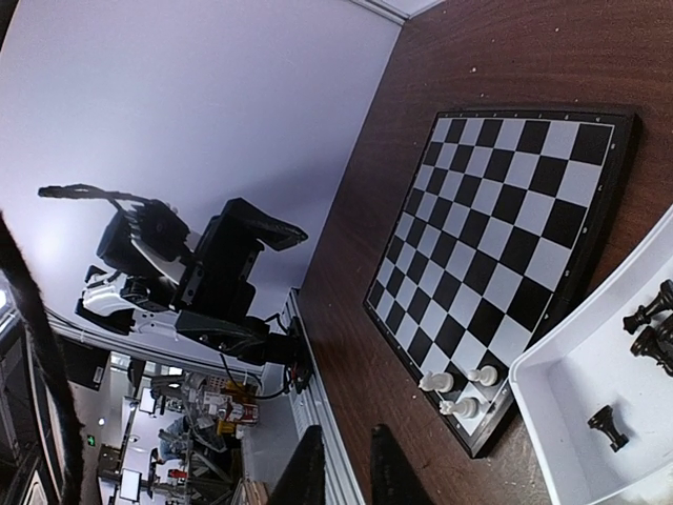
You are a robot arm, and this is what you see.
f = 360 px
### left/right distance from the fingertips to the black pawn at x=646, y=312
Right 17.2 centimetres

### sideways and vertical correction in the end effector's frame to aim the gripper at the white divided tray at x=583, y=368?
Right 15.6 centimetres; down 5.9 centimetres

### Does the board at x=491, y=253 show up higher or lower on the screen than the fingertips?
Higher

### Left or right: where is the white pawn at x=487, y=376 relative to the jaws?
Right

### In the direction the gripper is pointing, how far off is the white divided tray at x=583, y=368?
7.9 centimetres

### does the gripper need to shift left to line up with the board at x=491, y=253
No

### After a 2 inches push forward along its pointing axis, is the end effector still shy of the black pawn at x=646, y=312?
Yes

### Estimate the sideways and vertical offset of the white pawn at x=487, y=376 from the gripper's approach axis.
Right 10.7 centimetres; down 9.7 centimetres

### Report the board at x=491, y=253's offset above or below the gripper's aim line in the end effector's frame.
Down 3.0 centimetres

